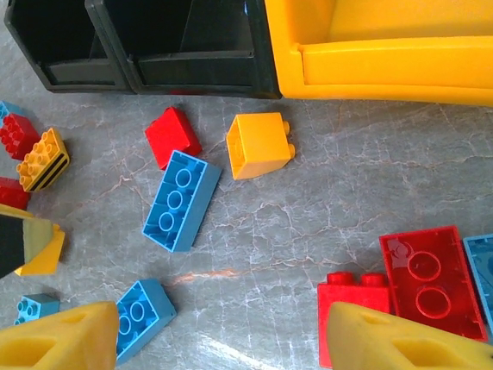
**Question:** Starting from the blue lego at [187, 186], which way in the image do you go to reach the yellow bin at [419, 44]: up or down?
[A] down
[B] up
**Answer:** B

**Question:** Given the location of the blue brick at [145, 309], what camera-frame translation (left/right, up/down, forward/back) would bring the blue lego at [187, 186] to it?
[A] 2.9 cm to the right, 8.4 cm down and 0.4 cm forward
[B] 2.9 cm to the left, 8.4 cm up and 0.4 cm forward
[C] 2.9 cm to the left, 8.4 cm down and 0.4 cm forward
[D] 2.9 cm to the right, 8.4 cm up and 0.4 cm forward
**Answer:** C

**Question:** To reach the yellow bin at [419, 44], does the blue brick at [145, 309] need to go left or right, judging by the image?
[A] left
[B] right
**Answer:** B

**Question:** Would the gripper's fingertips be past the yellow bin at [419, 44] after a 5 cm push forward?
[A] Yes
[B] No
**Answer:** B

